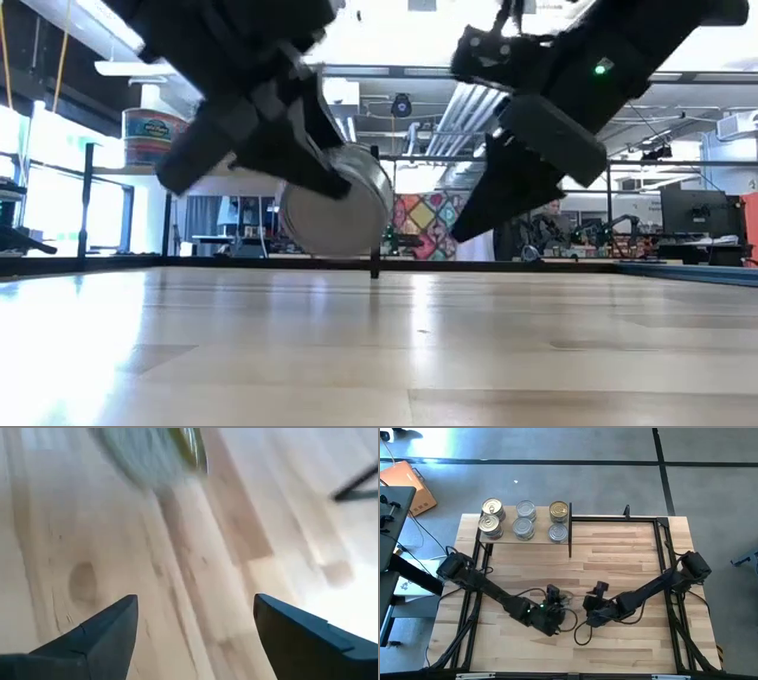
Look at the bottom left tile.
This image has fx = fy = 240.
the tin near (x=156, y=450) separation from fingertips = 6.1in
